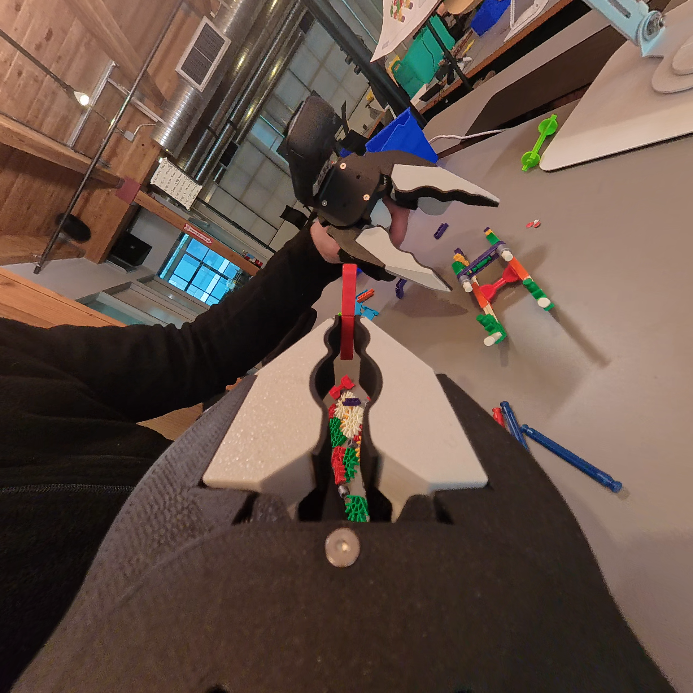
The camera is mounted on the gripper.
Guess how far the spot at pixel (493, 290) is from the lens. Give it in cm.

Approximately 26.7 centimetres.

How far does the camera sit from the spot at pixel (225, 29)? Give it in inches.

Approximately 140.2 inches.

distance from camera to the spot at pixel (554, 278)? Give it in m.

Approximately 0.236 metres.

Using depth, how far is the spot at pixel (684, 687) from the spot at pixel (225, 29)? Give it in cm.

Approximately 553.1 centimetres.

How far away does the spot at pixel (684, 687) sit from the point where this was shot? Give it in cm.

Approximately 10.7 centimetres.

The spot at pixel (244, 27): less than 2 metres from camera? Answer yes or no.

No.

